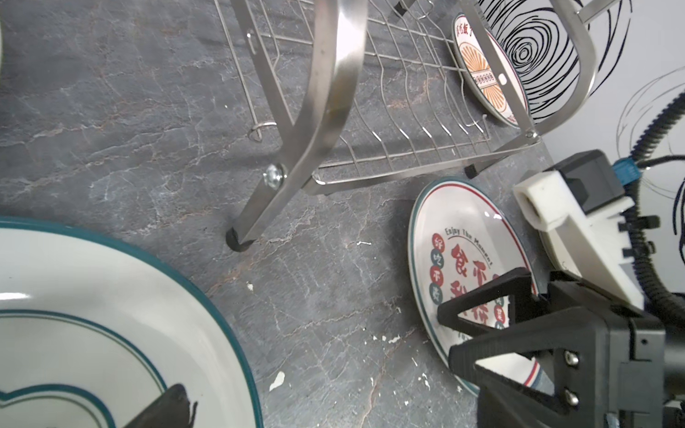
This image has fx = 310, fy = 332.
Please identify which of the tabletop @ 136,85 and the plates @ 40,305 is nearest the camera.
Between the tabletop @ 136,85 and the plates @ 40,305, the one more in the foreground is the plates.
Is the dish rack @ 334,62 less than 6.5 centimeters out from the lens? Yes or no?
no
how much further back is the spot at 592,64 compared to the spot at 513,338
The distance from the camera to the spot at 592,64 exceeds that to the spot at 513,338 by 10.9 centimeters.
